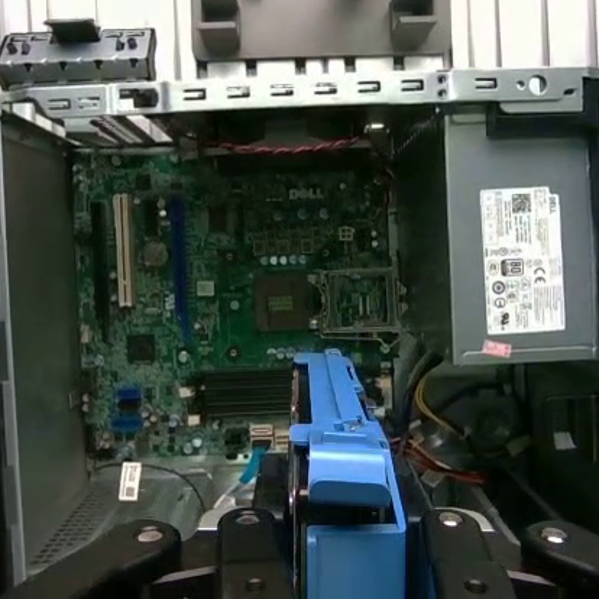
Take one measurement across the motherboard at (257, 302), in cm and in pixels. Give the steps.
True span ≈ 24.6 cm
Opposite edges: (80, 305), (399, 301)
Apparent span = √((399 − 80)² + (305 − 301)²) = 319 px
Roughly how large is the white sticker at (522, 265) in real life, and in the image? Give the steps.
True span ≈ 7.8 cm
Opposite edges: (519, 188), (526, 332)
Apparent span = √((526 − 519)² + (332 − 188)²) = 144 px
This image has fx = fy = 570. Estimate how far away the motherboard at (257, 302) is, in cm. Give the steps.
Depth = focal length × true span ÷ apparent span = 570 × 24.6 ÷ 319 = 44.0 cm
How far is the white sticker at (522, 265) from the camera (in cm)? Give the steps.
Depth = focal length × true span ÷ apparent span = 570 × 7.8 ÷ 144 = 30.9 cm
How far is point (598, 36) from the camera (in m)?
0.466
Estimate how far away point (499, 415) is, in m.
0.456
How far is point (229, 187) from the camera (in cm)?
44.5
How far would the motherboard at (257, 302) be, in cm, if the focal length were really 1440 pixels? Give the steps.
Depth = focal length × true span ÷ apparent span = 1440 × 24.6 ÷ 319 = 111.0 cm
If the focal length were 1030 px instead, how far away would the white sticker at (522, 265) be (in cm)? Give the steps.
Depth = focal length × true span ÷ apparent span = 1030 × 7.8 ÷ 144 = 55.8 cm
